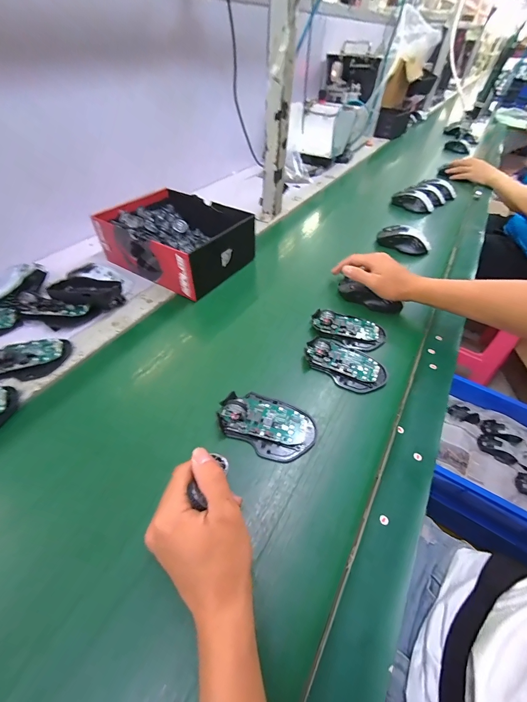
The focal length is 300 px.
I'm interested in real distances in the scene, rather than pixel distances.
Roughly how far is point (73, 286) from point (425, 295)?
1.848 feet

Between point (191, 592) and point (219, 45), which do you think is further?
point (219, 45)

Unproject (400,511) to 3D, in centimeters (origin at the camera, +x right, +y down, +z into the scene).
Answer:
(14.1, 16.5, 30.6)

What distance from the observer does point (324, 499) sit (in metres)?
0.321

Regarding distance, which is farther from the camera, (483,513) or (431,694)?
(483,513)

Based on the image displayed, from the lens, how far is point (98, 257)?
24.21 inches

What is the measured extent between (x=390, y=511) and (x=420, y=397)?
0.156 meters

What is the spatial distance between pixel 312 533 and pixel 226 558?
119 millimetres

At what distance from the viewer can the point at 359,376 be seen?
0.410 metres

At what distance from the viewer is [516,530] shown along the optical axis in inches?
31.12

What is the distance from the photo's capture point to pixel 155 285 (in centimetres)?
54.7

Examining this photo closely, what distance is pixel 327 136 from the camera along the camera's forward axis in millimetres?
1117

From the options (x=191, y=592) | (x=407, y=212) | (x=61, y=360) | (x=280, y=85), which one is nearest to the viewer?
(x=191, y=592)

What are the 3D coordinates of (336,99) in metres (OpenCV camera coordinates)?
(0.258, -0.895, 1.058)

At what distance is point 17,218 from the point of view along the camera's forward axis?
72.6 centimetres

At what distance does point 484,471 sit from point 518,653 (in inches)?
29.75

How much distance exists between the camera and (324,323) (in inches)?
18.41

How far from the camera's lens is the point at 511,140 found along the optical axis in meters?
1.806

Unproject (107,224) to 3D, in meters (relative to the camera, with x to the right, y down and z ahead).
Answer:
(-0.273, -0.221, 0.521)

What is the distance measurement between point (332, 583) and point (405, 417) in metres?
0.198

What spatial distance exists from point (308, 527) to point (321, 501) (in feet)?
0.100

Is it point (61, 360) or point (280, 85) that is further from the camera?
point (280, 85)

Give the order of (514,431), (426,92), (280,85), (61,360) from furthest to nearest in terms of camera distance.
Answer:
(426,92), (514,431), (280,85), (61,360)
